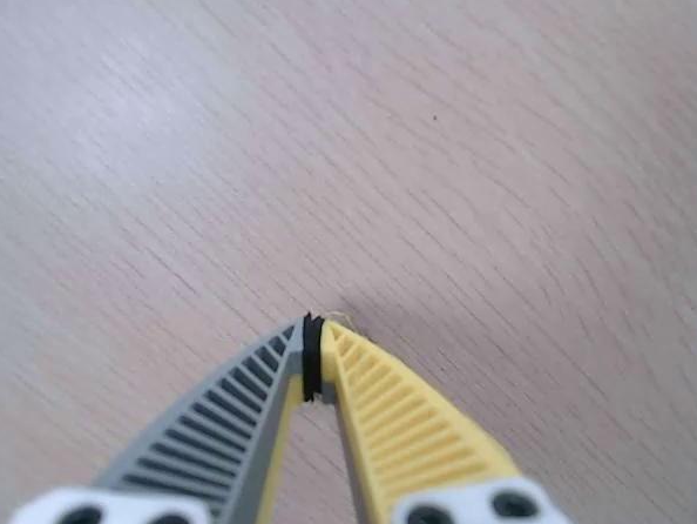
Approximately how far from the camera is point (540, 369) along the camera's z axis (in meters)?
0.13

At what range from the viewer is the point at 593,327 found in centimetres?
13.0

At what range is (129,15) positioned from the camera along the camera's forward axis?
0.12 metres

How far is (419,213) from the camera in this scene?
0.407 ft

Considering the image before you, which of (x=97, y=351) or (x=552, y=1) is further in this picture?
(x=97, y=351)

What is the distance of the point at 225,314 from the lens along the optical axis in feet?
0.44

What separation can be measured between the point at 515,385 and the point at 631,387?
2.8 cm

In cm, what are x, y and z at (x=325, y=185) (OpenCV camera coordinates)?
(-0.5, -1.8, 12.3)

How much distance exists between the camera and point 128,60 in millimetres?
118

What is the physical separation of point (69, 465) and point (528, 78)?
0.15 metres

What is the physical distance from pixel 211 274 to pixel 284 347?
0.03 metres

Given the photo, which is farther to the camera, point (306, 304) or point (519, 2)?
point (306, 304)

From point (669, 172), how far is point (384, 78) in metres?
0.07

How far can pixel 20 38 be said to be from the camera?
0.12m

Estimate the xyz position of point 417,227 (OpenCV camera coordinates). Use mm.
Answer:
(16, -8, 125)

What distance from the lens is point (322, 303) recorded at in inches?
5.16

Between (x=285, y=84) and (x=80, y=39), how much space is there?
46 millimetres

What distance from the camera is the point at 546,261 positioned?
0.13 metres

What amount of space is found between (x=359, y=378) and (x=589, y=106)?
0.08 metres

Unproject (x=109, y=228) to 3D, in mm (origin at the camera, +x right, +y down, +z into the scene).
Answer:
(-58, -8, 129)
